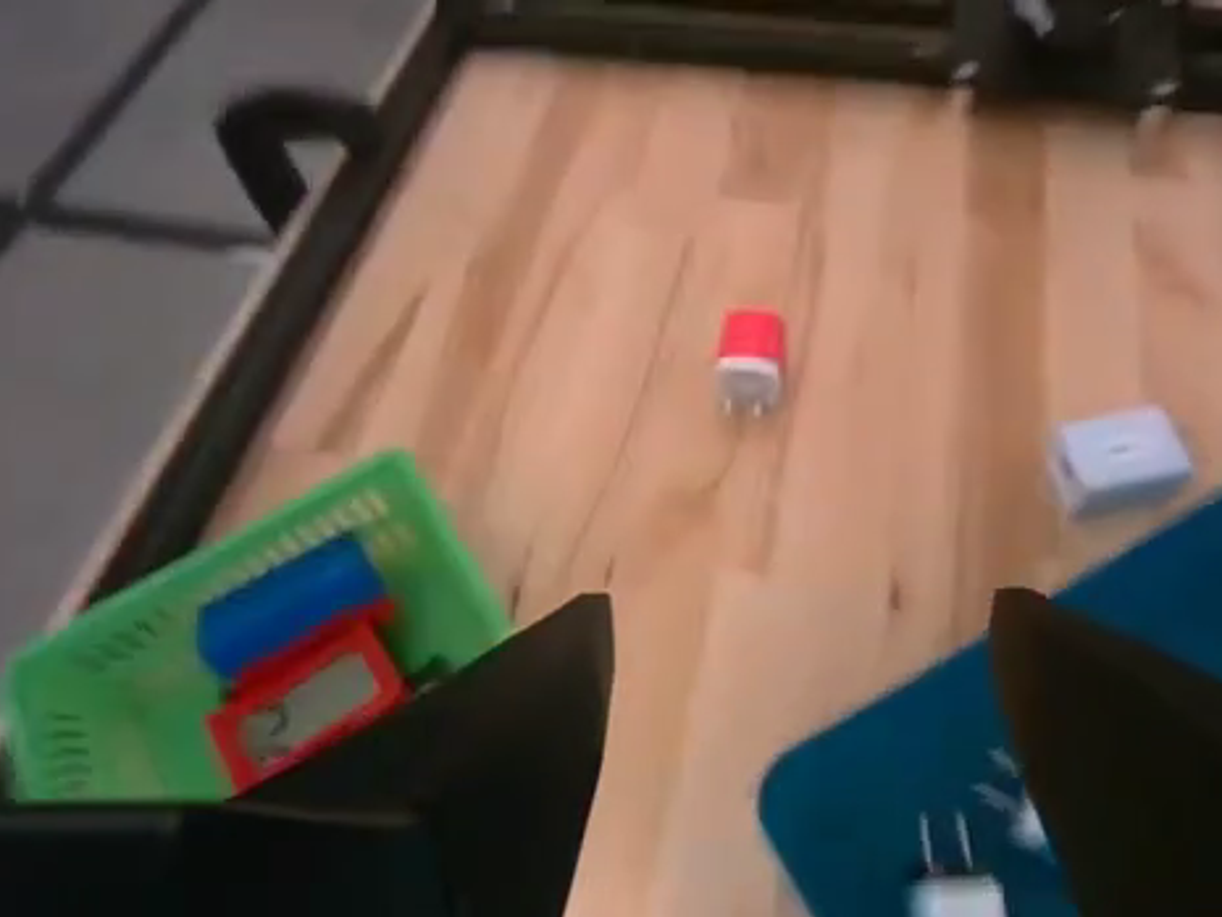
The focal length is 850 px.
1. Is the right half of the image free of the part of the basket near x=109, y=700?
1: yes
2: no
1
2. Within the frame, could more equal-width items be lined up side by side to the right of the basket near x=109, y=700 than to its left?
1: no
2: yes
2
